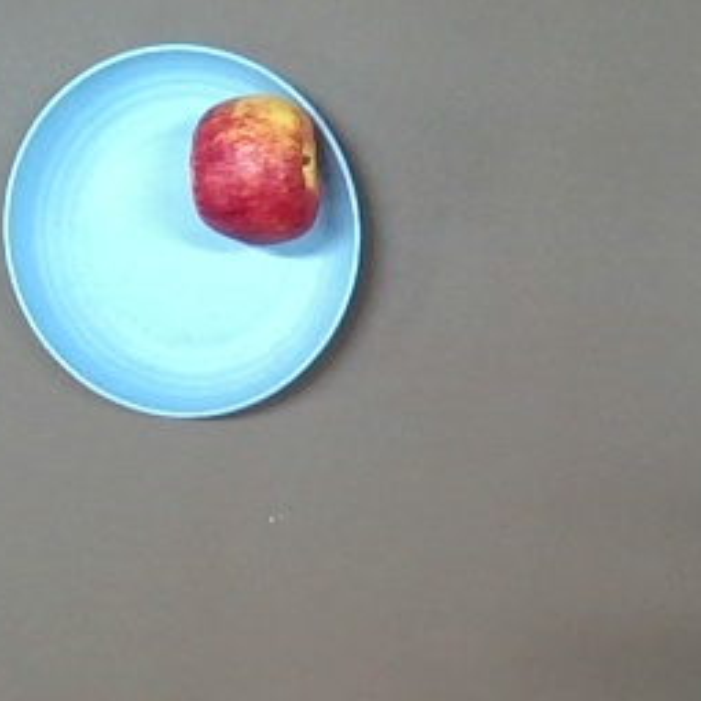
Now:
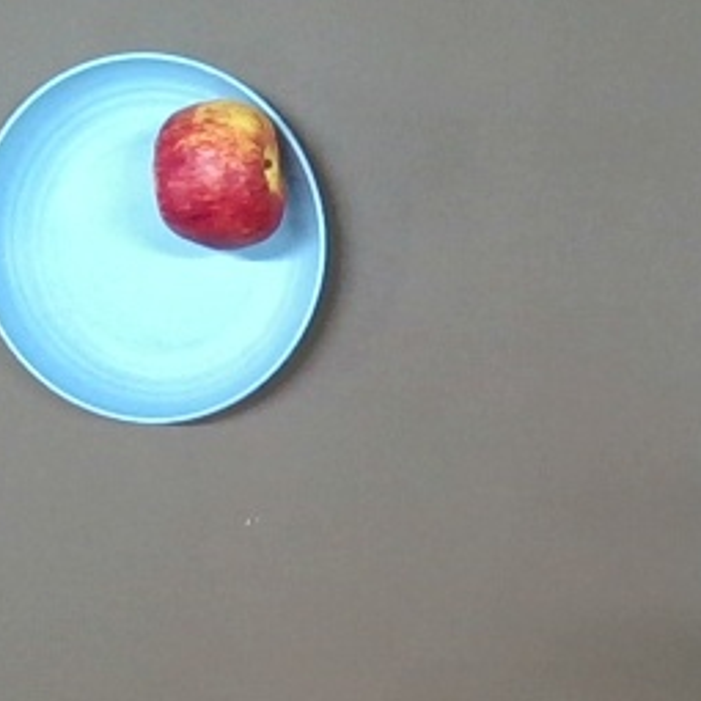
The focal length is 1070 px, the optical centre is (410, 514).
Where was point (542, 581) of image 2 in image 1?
[565, 586]
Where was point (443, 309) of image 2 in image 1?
[475, 311]
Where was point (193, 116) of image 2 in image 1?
[233, 111]
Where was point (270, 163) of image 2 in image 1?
[308, 160]
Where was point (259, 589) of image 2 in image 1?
[281, 587]
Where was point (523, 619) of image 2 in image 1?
[545, 624]
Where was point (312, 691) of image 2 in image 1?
[330, 690]
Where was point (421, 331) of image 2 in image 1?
[452, 332]
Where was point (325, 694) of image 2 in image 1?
[343, 693]
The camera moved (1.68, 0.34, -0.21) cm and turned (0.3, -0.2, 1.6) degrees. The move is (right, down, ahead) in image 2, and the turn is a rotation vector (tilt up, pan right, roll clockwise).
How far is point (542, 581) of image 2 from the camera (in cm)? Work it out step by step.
Match in image 1: (565, 586)
Lens distortion: small
Corrected for the turn = (565, 586) rotated by (-0.3, 0.2, -1.6) degrees = (571, 587)
Parallax in x = 571 − 542 = 29 px
Pixels from centre = 571 − 410 = 161 px
Depth = (focal length × move right − pixels from centre × move ahead) / parallax = (1070 × 1.68 − 161 × (-0.21)) / 29 = (1797.6 − (-33.81)) / 29 = 1831.41 / 29 = 63.2 cm
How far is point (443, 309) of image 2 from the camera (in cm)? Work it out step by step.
Match in image 1: (475, 311)
Lens distortion: small
Corrected for the turn = (475, 311) rotated by (-0.3, 0.2, -1.6) degrees = (473, 315)
Parallax in x = 473 − 443 = 30 px
Pixels from centre = 473 − 410 = 63 px
Depth = (focal length × move right − pixels from centre × move ahead) / parallax = (1070 × 1.68 − 63 × (-0.21)) / 30 = (1797.6 − (-13.23)) / 30 = 1810.83 / 30 = 60.4 cm
